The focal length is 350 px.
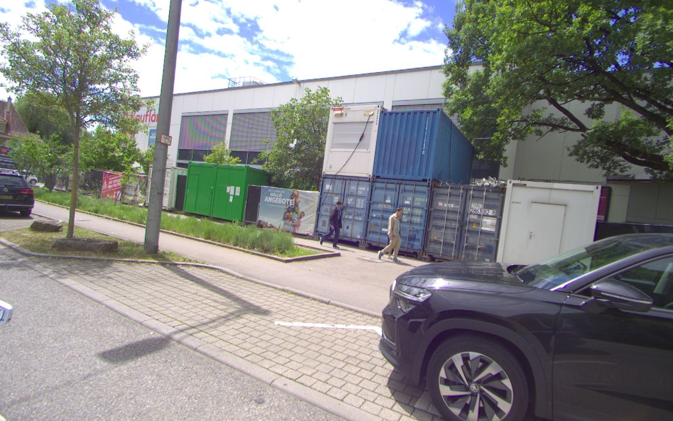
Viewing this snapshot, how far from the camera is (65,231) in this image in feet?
32.4

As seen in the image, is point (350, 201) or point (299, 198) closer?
point (350, 201)

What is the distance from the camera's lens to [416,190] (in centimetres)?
1283

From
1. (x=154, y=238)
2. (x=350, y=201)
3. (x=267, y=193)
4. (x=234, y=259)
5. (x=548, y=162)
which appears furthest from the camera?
(x=548, y=162)

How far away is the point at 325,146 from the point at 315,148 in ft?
8.64

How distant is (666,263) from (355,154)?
12358mm

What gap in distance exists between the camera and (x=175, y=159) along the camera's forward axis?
36.2 meters

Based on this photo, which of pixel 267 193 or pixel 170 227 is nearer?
pixel 170 227

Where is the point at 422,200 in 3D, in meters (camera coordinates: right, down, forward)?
(3.09, -0.67, 12.70)

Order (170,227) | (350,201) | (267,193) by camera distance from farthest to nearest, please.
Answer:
(267,193)
(350,201)
(170,227)

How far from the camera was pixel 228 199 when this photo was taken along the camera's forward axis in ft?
59.9

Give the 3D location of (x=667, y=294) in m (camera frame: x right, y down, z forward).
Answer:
(3.13, 0.69, 3.29)

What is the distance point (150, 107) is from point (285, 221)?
7994 millimetres

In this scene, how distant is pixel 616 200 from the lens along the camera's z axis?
19303 mm

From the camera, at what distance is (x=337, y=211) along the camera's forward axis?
1296 cm

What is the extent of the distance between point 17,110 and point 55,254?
265 feet

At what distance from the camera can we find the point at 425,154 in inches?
499

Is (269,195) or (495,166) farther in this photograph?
(495,166)

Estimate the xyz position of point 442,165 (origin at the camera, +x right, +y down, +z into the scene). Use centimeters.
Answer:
(407, -202, 1342)

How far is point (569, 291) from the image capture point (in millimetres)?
2409

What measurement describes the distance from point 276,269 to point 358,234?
6767 mm

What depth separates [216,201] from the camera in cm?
1873

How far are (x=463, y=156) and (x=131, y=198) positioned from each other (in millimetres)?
21315
